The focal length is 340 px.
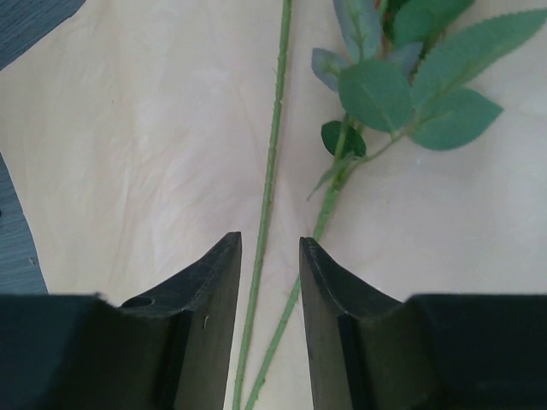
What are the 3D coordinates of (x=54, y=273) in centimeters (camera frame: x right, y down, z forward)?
(-21.6, 6.8, 32.5)

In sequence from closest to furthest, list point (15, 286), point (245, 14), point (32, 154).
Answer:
point (245, 14) < point (32, 154) < point (15, 286)

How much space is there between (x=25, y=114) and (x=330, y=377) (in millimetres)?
348

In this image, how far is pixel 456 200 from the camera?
0.586ft

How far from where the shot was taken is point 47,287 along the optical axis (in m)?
0.334

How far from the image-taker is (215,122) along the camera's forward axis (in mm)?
225

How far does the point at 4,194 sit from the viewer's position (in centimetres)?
33.3

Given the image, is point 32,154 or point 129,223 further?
point 32,154

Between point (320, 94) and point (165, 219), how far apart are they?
0.484 feet

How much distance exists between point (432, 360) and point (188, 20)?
24.2cm

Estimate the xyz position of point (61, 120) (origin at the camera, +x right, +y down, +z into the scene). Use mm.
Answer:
(-181, -72, 281)

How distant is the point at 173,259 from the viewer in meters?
0.262

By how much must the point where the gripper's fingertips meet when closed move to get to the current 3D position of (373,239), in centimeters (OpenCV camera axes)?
(6.1, 0.3, 5.0)

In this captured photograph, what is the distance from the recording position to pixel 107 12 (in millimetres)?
243

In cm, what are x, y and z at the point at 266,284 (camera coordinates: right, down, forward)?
(-0.6, 5.6, 23.4)

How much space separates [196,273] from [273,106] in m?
0.138

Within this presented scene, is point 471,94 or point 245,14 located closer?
point 471,94

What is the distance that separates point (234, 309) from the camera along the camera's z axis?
0.440 feet

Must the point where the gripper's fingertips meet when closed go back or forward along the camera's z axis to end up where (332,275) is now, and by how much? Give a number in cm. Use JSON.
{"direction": "back", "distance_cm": 5.3}

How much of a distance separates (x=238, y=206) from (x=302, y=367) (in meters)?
0.123

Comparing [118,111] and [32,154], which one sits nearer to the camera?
[118,111]

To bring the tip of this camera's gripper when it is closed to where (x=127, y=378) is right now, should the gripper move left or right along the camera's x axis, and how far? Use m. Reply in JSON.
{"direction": "left", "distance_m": 0.018}

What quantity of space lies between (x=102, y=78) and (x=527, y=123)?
0.915 ft

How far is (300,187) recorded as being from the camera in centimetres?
21.1

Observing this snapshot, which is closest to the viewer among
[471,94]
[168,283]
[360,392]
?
[360,392]

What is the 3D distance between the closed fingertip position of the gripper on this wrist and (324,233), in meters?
0.070

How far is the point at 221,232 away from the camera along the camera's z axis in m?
0.240
